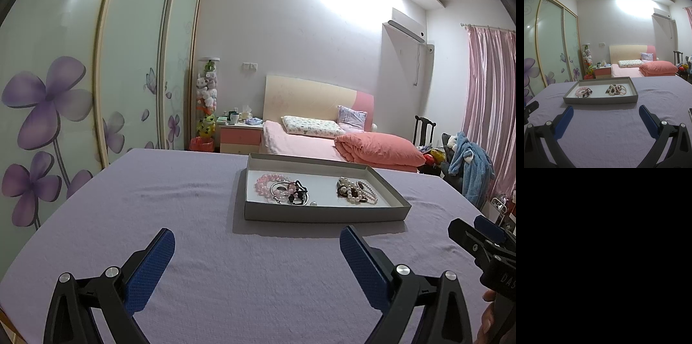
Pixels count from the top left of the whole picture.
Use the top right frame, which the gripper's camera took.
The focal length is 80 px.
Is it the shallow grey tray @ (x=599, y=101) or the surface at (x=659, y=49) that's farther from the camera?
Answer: the surface at (x=659, y=49)
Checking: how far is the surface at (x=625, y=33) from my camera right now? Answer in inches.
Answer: 76.5 in
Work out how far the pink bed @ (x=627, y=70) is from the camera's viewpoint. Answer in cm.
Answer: 167.9 cm
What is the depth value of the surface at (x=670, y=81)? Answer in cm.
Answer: 41.8 cm
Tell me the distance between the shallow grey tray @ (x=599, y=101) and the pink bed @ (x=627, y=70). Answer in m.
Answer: 1.497 m
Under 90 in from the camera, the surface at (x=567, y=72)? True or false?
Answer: true
